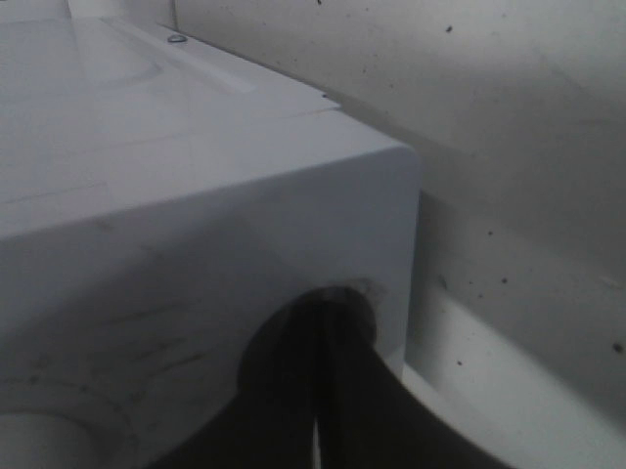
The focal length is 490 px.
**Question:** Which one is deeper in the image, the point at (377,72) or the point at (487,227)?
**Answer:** Ranking the point at (487,227) and the point at (377,72) by depth, the farther comes out as the point at (377,72).

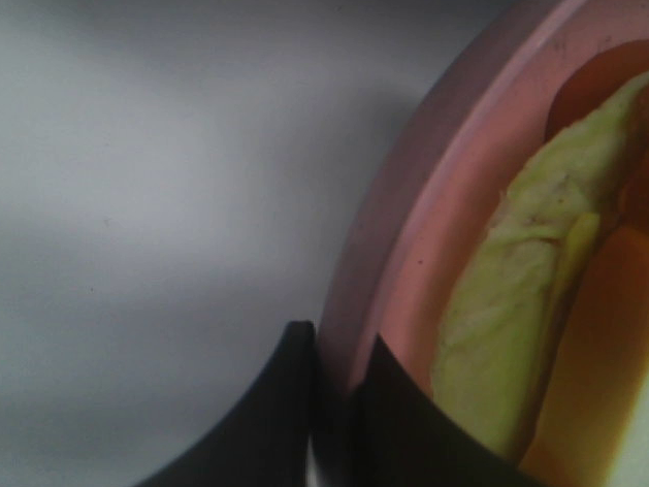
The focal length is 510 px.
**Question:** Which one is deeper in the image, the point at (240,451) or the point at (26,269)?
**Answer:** Ranking the point at (26,269) and the point at (240,451) by depth, the farther comes out as the point at (26,269).

